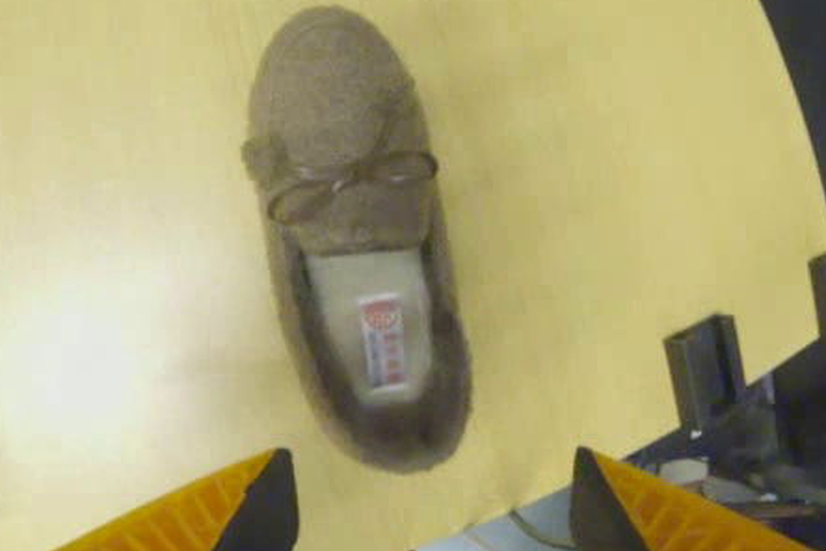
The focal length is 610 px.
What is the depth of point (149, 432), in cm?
27.1
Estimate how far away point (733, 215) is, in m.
0.42
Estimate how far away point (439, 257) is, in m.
0.27
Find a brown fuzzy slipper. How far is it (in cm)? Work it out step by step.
Location: (337, 151)
Edges: (270, 261), (438, 222)
Apparent span = sqrt((438 - 270)^2 + (261 - 222)^2) = 172 px
Physical span: about 7.3 cm
Depth = focal length * physical span / apparent span = 610 * 7.3 / 172 = 25.9 cm
